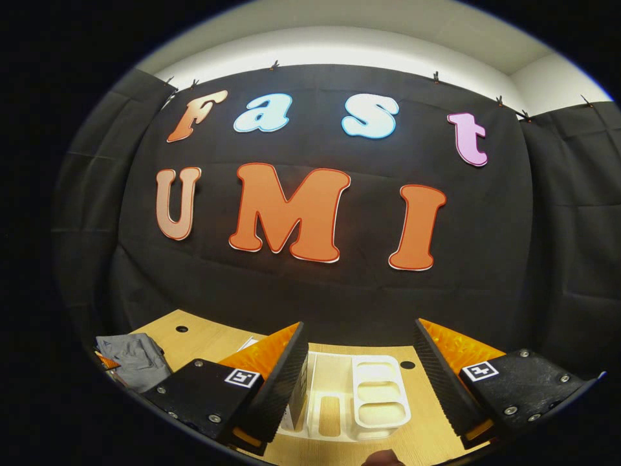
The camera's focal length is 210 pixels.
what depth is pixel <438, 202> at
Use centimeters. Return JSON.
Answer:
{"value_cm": 55.6}
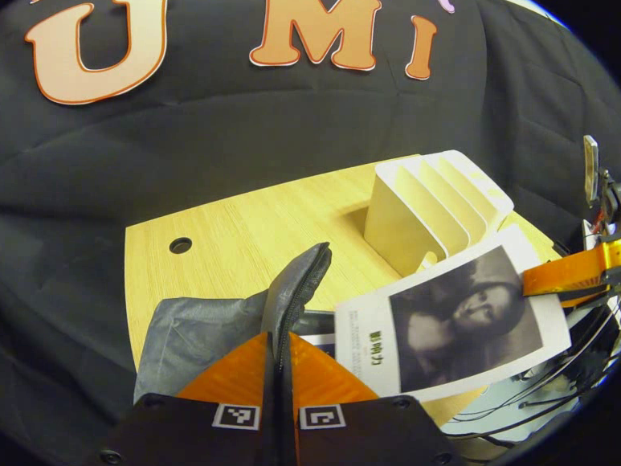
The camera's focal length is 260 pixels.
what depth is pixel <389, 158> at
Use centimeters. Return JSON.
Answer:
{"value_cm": 94.7}
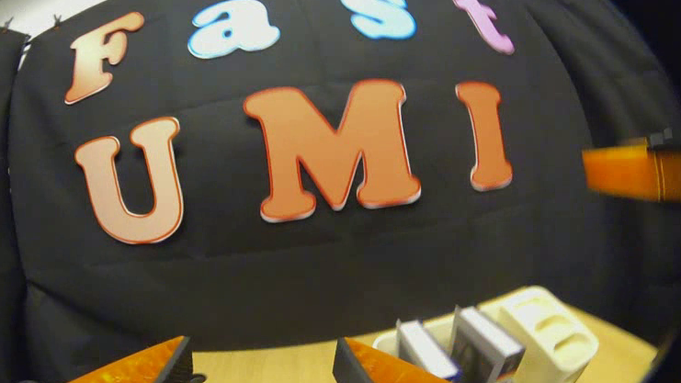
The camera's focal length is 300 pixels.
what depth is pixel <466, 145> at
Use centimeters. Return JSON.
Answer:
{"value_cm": 66.3}
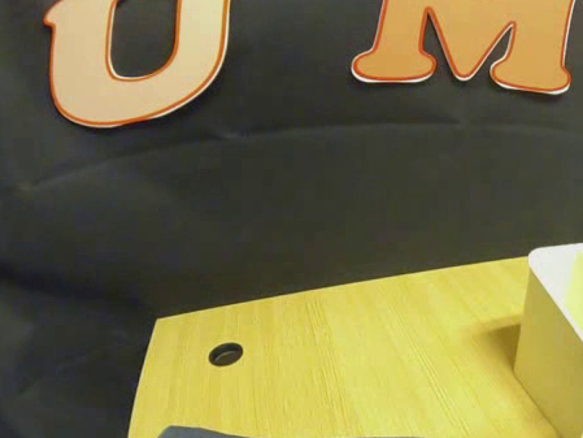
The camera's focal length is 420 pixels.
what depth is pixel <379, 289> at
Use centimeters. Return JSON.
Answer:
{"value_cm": 74.5}
